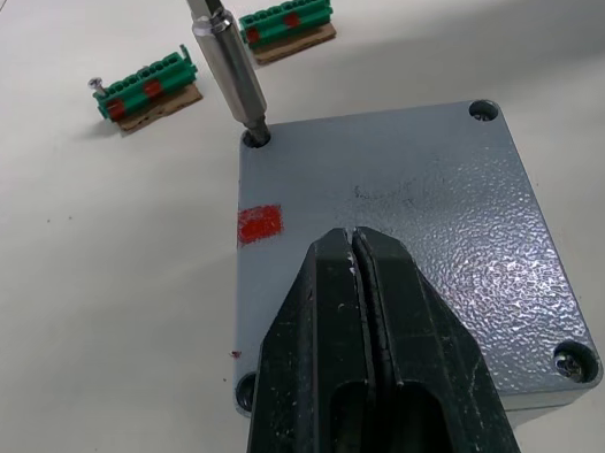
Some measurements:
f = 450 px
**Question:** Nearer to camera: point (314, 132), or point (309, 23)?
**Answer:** Point (314, 132) is the nearer one.

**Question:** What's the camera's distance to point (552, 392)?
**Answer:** Approximately 84 mm.

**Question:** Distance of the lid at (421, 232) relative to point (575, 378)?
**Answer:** Roughly 41 mm.

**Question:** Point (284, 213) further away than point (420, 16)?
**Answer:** Nope.

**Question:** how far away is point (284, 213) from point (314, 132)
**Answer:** I get 26 mm.

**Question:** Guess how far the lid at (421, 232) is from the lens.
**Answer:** It's about 102 mm away.

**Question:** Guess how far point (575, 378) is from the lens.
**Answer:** Looks like 85 mm.

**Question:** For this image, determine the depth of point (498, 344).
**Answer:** Approximately 88 mm.

